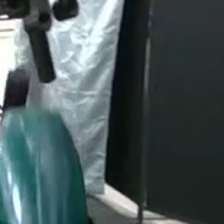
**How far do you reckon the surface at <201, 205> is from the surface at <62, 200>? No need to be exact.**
Approximately 2.1 m

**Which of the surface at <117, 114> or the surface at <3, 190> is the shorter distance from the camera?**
The surface at <3, 190>

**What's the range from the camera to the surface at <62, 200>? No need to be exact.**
Approximately 0.1 m

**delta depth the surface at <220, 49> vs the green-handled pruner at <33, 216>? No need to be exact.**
Approximately 1.8 m

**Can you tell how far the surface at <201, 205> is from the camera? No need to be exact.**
Approximately 2.1 m

